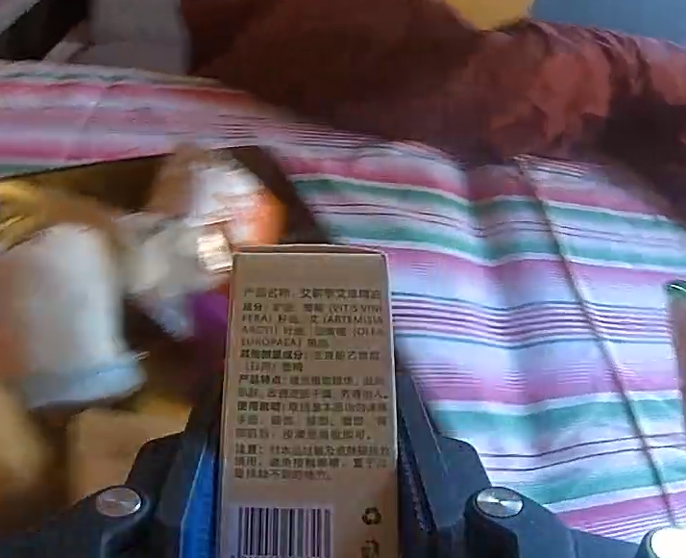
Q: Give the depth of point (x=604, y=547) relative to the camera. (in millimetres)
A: approx. 76 millimetres
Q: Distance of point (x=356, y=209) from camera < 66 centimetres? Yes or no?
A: yes
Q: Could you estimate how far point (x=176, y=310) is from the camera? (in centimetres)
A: approx. 25 centimetres
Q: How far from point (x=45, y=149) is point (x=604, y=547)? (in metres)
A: approx. 0.41 metres
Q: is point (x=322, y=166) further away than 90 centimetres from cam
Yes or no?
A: no
